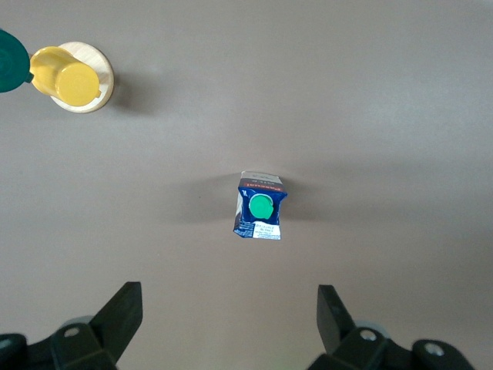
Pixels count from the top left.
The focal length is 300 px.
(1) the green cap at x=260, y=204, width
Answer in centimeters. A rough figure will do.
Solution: ~3 centimeters
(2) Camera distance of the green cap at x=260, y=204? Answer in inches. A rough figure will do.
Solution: ~16 inches
